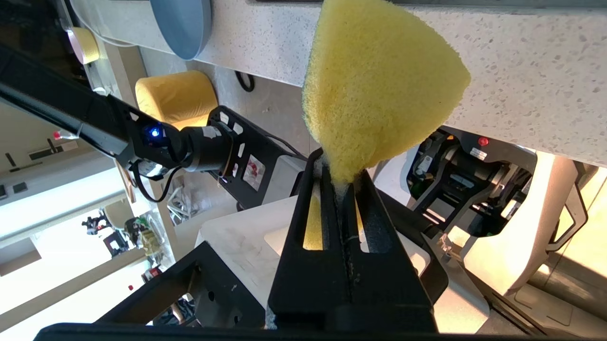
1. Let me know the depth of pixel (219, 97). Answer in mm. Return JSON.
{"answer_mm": 2374}
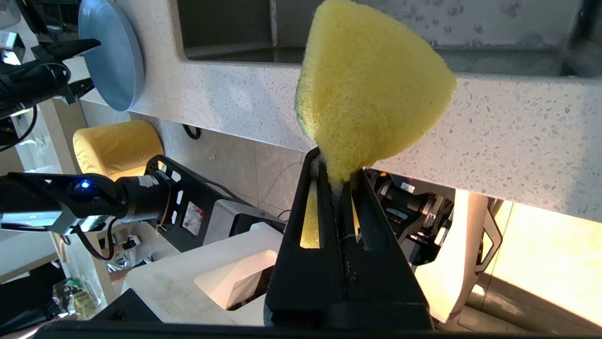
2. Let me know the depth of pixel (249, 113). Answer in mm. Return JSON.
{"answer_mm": 407}
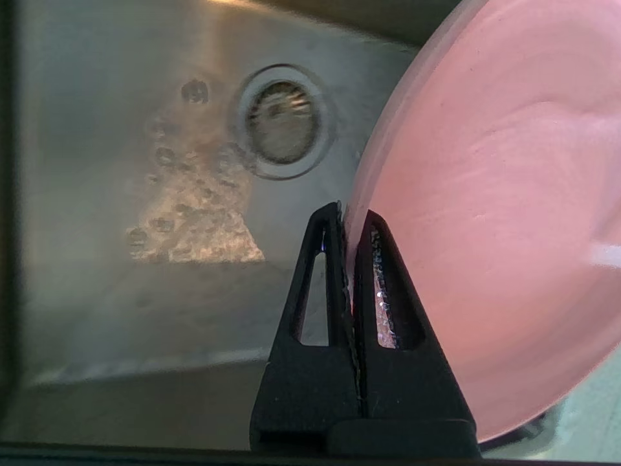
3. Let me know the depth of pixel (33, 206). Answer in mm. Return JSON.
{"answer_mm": 332}
